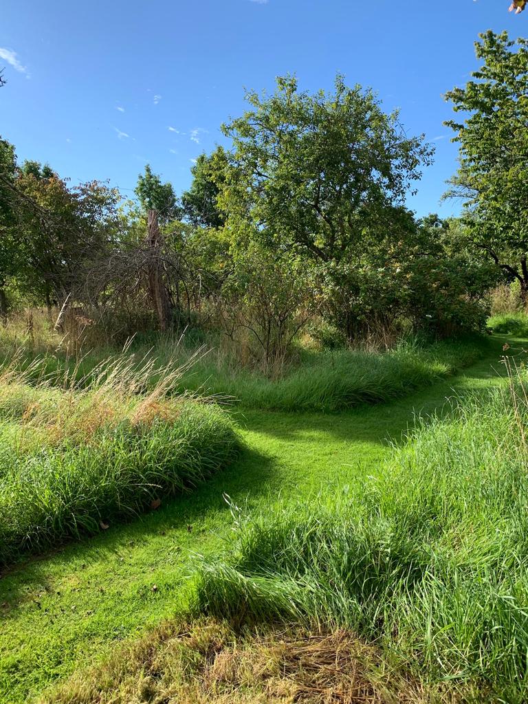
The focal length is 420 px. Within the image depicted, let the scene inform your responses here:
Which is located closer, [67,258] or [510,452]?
[510,452]

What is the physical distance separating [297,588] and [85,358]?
7.00 metres

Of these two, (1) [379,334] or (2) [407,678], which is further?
(1) [379,334]

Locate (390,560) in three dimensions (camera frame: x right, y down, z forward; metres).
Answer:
(0.68, 1.12, 2.28)

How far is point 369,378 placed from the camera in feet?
21.5

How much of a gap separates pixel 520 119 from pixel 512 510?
16.6 meters

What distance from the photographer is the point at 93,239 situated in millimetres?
11211

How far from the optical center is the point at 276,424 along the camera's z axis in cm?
560

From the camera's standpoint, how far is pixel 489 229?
1587 cm

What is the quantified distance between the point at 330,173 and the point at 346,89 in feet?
7.71

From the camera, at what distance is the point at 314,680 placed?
1835 millimetres

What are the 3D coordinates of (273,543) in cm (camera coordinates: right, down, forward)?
(6, 115, 255)

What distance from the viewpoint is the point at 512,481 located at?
276 centimetres

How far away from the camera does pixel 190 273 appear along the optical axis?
32.3ft

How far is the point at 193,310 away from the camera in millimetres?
10328

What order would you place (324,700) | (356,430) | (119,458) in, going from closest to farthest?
(324,700), (119,458), (356,430)

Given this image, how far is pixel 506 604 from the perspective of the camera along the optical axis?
181cm

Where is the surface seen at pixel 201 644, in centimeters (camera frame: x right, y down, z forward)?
(-31, 144, 209)

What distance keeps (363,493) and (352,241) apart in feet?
32.7

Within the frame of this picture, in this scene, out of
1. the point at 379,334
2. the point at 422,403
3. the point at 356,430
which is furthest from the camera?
the point at 379,334

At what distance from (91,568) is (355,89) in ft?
41.0

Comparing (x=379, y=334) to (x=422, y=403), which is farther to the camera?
(x=379, y=334)

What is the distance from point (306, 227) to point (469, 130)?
29.5 feet
